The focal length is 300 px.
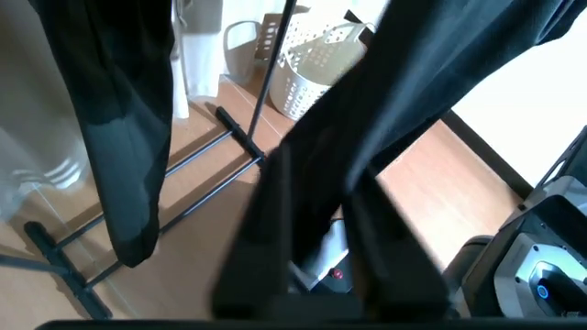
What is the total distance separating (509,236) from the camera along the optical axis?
1.392ft

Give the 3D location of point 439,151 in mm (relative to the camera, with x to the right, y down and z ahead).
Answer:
(785, -76, 1569)

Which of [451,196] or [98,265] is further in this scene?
[451,196]

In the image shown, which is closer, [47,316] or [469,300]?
[469,300]

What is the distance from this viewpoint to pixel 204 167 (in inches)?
47.88

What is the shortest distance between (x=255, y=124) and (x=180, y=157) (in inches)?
13.85

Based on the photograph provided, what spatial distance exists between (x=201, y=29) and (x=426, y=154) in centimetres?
120.2

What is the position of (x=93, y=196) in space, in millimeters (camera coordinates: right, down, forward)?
(-728, 113, 1095)

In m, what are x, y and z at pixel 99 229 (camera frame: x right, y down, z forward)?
(-0.678, 0.226, 1.054)

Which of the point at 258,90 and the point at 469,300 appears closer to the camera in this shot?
the point at 469,300

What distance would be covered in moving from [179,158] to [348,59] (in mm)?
859

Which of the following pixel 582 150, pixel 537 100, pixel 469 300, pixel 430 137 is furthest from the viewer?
pixel 430 137

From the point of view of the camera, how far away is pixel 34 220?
101.8cm

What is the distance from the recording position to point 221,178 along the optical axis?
3.982ft

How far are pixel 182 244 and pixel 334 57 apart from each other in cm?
104.5

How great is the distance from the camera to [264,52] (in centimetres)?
137.3

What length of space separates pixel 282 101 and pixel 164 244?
2.404ft

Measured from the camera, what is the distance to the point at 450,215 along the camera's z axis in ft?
4.68

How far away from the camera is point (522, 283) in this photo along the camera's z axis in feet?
1.23

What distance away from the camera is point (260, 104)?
3.258 ft

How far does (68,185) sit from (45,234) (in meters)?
0.18

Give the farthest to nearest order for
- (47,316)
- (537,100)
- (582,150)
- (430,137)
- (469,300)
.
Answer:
(430,137) > (537,100) > (47,316) > (582,150) > (469,300)

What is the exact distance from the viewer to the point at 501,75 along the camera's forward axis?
1339mm
